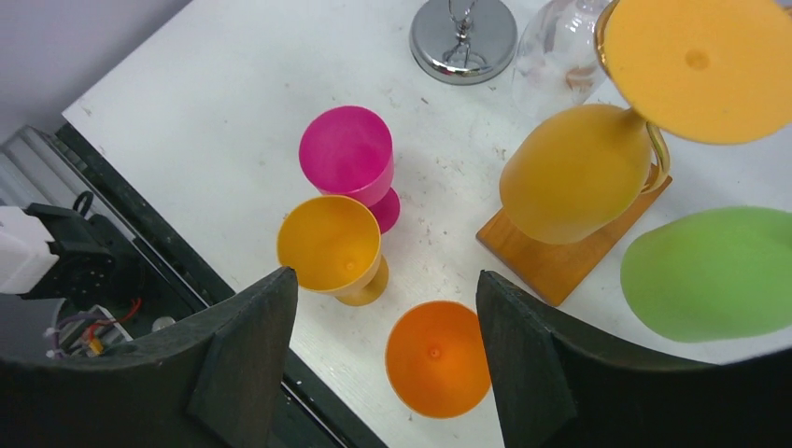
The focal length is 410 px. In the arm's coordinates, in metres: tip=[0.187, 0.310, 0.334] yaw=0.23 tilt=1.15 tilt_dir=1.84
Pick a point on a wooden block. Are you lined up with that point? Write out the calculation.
Wooden block: at (551, 266)
Where the gripper would land if lowered vertically: (410, 318)
Gap right in the image: about 0.159 m
Gap up in the image: about 0.055 m
Image right, in the arm's axes = (cos(yaw), sin(yaw)) = (cos(0.23), sin(0.23)) = (0.974, 0.228)
Image up, in the arm's axes = (-sin(yaw), cos(yaw)) = (-0.228, 0.974)
Move = gap right * image right + gap up * image up = 0.159 * (0.974, 0.228) + 0.055 * (-0.228, 0.974) = (0.142, 0.090) m
Goal = tip + move = (0.187, 0.310) + (0.142, 0.090) = (0.329, 0.400) m
Distance to move = sqrt(0.142^2 + 0.090^2) = 0.168 m
Lined up (within 0.02 m)? 0.168 >= 0.02, so no
